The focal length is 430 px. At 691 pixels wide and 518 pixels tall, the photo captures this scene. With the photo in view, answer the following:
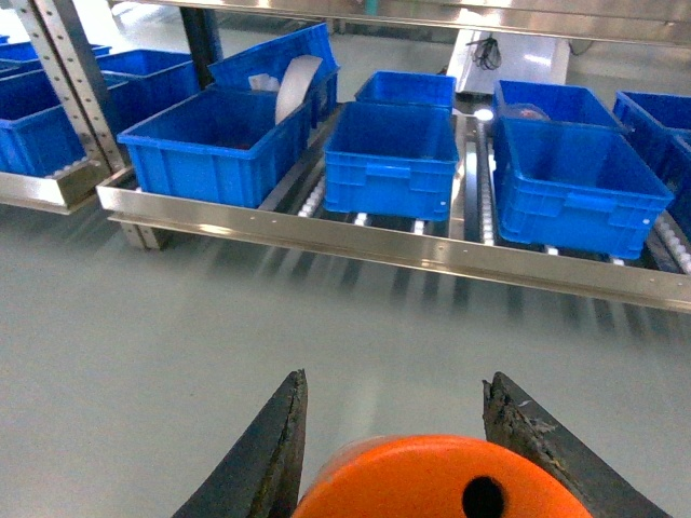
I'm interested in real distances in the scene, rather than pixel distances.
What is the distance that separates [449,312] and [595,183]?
1.931 feet

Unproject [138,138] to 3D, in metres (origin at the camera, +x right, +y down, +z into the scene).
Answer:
(-0.508, -0.313, 1.021)

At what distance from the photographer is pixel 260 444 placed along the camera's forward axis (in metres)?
0.073

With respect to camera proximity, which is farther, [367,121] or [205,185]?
[367,121]

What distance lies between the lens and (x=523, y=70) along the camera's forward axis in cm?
195.1

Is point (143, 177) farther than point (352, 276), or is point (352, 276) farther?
point (352, 276)

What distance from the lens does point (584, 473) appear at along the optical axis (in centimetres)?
6.6

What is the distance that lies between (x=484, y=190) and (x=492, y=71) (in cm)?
100.2

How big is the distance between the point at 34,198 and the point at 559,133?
1.516m

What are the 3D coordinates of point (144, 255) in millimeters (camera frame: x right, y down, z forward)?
(-722, -51, 1493)

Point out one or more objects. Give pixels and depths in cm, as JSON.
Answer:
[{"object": "orange cap", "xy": [432, 479], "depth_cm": 6.2}]

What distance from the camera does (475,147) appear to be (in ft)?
5.341

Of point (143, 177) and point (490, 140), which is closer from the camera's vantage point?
point (143, 177)

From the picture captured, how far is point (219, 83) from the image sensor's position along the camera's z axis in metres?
1.455

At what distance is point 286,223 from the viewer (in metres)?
1.069

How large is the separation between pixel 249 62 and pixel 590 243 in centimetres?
115.3

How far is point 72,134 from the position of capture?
127.2 centimetres

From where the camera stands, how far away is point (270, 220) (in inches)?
42.34
